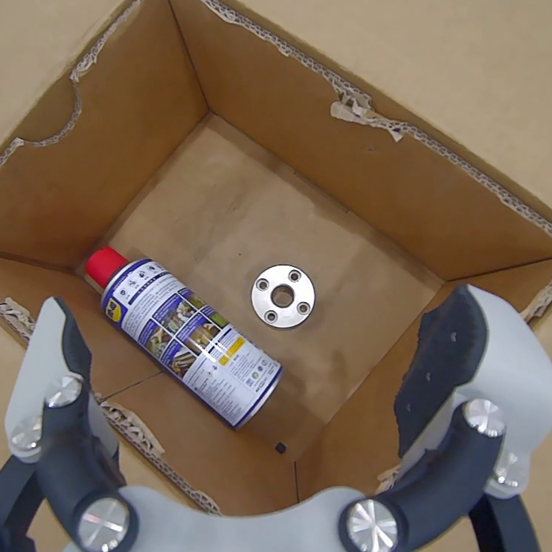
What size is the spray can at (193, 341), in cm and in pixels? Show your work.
Actual size ~ 19.2 cm
Edges: (94, 254), (264, 403)
Apparent size = sqrt((264 - 94)**2 + (403 - 254)**2) = 226 px
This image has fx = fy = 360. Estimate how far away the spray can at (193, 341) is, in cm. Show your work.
Distance from the camera = focal length * actual size / apparent size = 360 * 19.2 / 226 = 30.6 cm
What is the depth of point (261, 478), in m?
0.252
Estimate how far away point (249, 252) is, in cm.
34.5
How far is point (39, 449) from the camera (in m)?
0.077
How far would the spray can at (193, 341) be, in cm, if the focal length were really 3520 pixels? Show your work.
Distance from the camera = focal length * actual size / apparent size = 3520 * 19.2 / 226 = 299.0 cm
